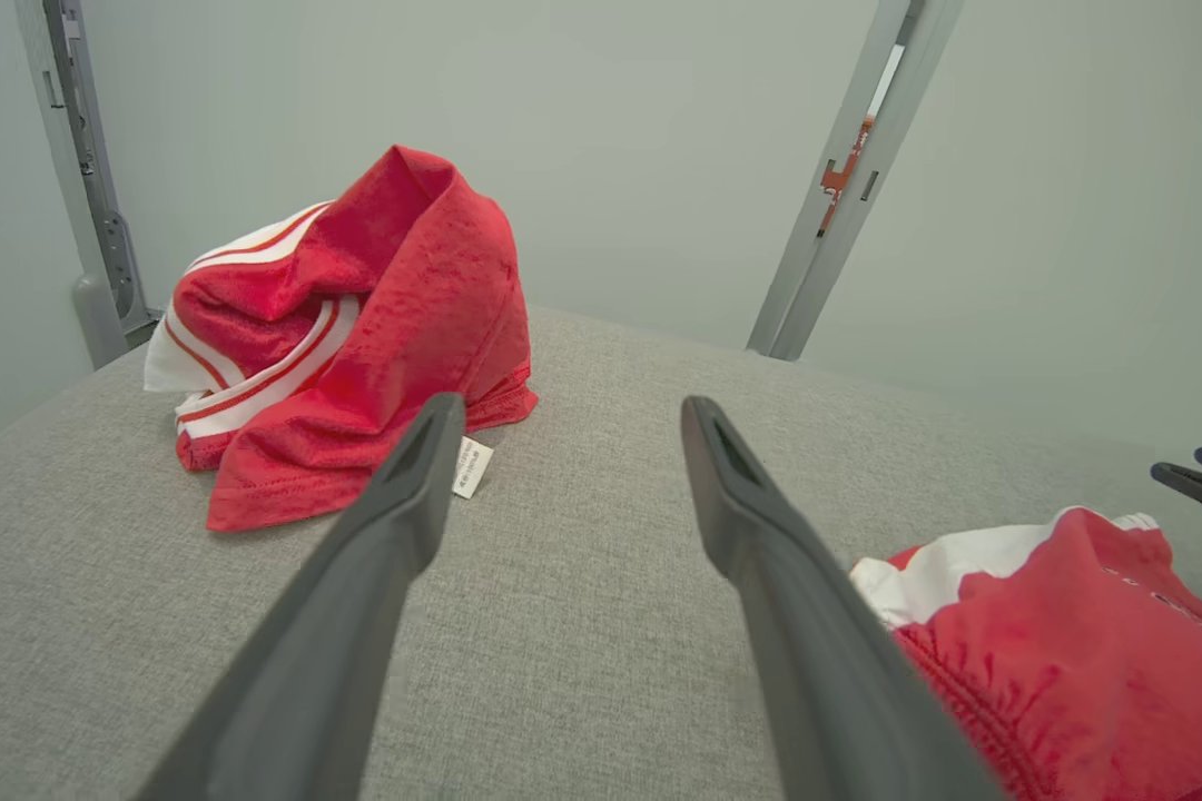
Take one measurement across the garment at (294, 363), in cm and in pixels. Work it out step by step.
True size ≈ 16.5 cm
Edge pixels: (176, 422), (514, 255)
Apparent size = √((514 - 176)² + (422 - 255)²) = 377 px
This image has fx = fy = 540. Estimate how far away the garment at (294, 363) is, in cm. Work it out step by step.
Distance from the camera = focal length · true size / apparent size = 540 · 16.5 / 377 = 23.6 cm
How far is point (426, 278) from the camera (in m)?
0.221
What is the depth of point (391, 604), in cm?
7.3
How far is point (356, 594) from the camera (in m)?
0.068
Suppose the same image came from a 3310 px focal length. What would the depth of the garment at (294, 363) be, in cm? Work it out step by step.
Distance from the camera = focal length · true size / apparent size = 3310 · 16.5 / 377 = 144.9 cm
